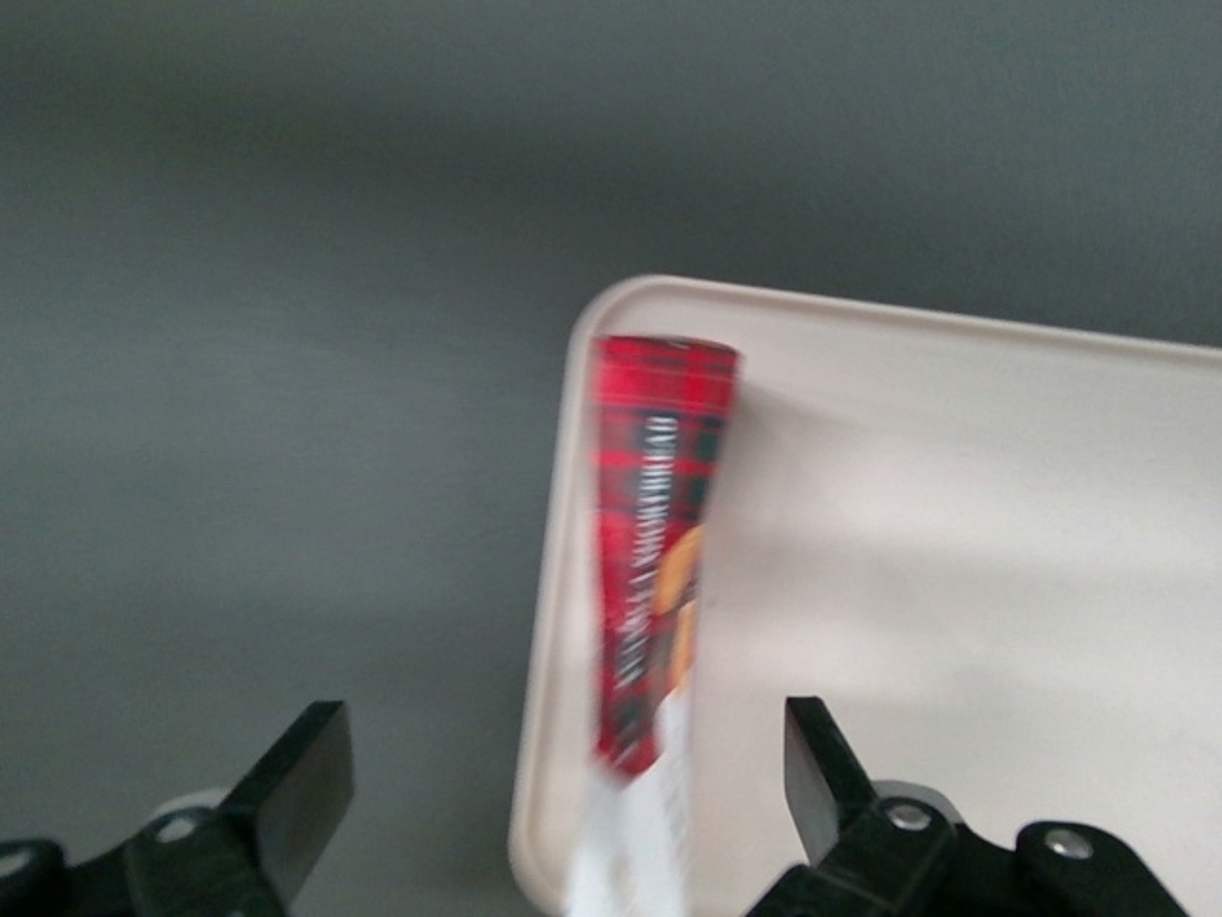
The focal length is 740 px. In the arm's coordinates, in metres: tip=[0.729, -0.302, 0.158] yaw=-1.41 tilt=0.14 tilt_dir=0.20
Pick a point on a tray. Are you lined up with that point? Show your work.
Tray: pixel (965, 545)
Going straight down, the gripper lands at: (588, 585)
Offset right in the picture ≈ 0.158 m
Offset up in the picture ≈ 0.014 m
Picture right, in the arm's axes = (cos(yaw), sin(yaw)) = (cos(-1.41), sin(-1.41)) = (0.160, -0.987)
Picture up, in the arm's axes = (-sin(yaw), cos(yaw)) = (0.987, 0.160)
Move = offset right × picture right + offset up × picture up = 0.158 × (0.160, -0.987) + 0.014 × (0.987, 0.160) = (0.039, -0.154) m
Target = tip + move = (0.729, -0.302) + (0.039, -0.154) = (0.768, -0.456) m
Distance to move = √(0.039² + (-0.154)²) = 0.159 m
Lined up (within 0.02 m)? 0.159 ≥ 0.02, so no
